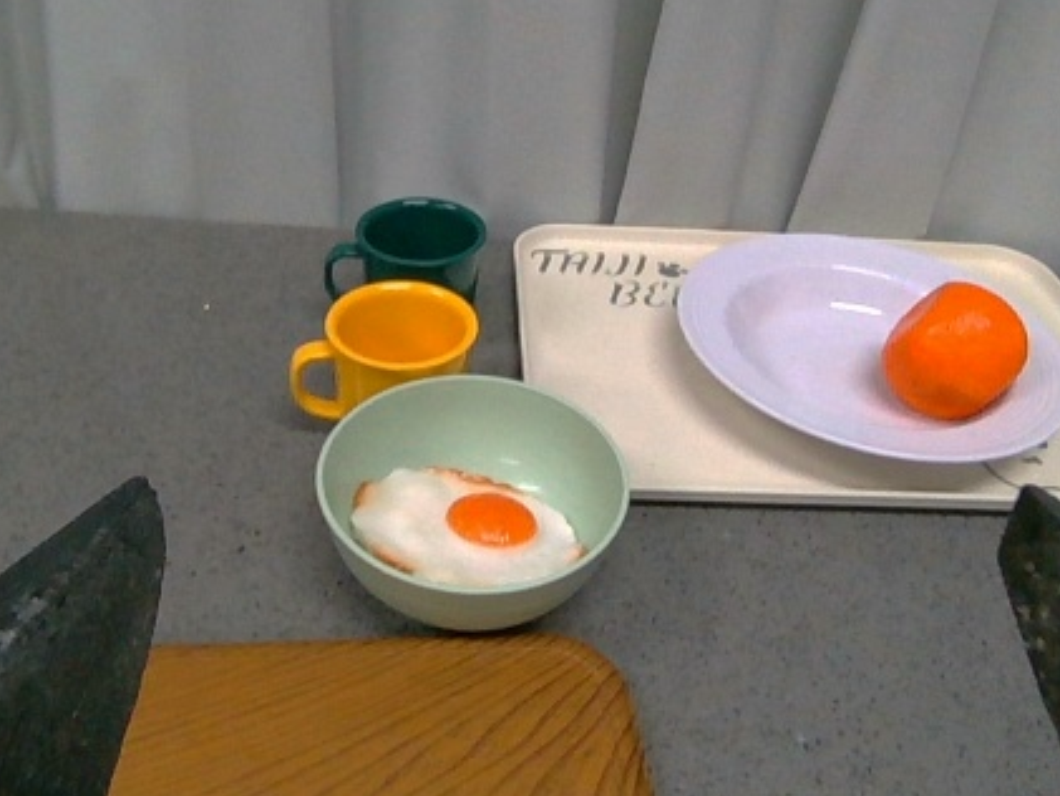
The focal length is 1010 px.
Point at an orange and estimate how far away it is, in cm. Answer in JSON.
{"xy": [955, 351], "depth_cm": 53.6}
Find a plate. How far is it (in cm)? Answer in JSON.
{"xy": [789, 316], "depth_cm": 66.1}
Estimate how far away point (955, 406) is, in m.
0.550
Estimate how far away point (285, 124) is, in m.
0.684
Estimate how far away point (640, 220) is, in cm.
71.6
